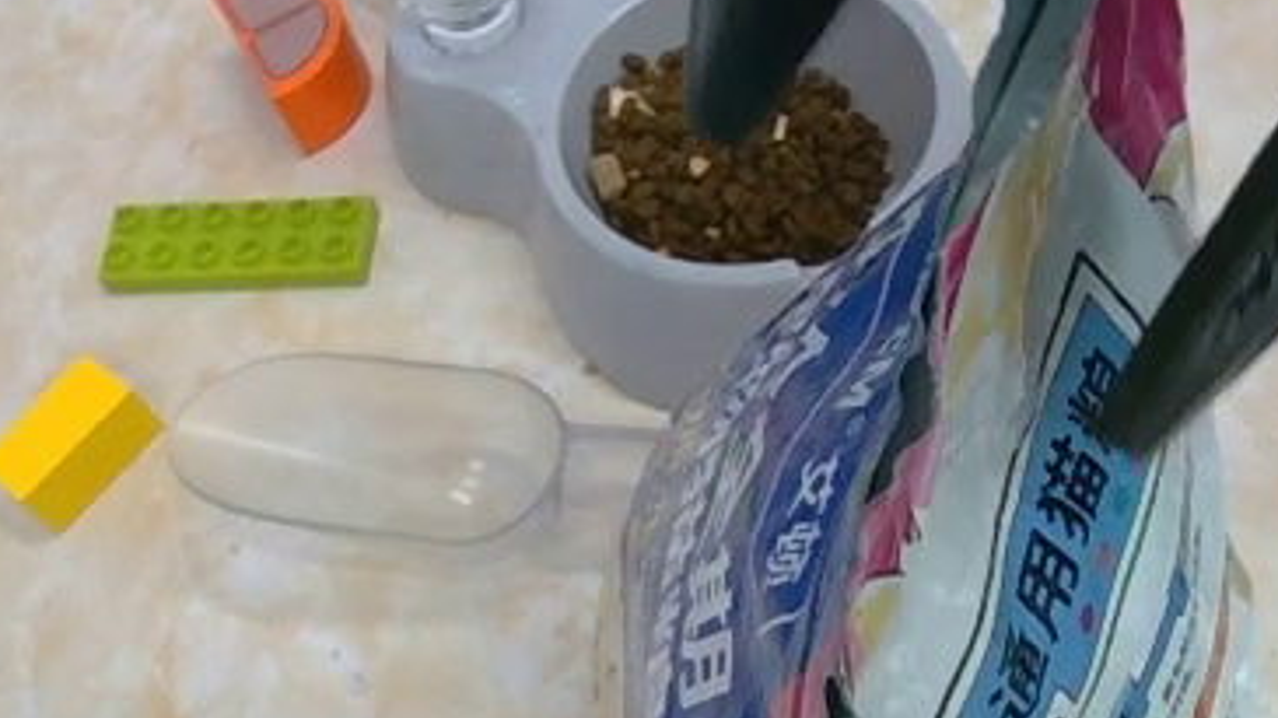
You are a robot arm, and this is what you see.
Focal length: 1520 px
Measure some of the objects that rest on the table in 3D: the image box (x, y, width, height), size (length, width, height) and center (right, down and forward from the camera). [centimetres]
1. clear plastic scoop: [168, 354, 487, 213]; [12.6, 6.0, 5.5]; [-6.8, 3.8, 47.5] cm

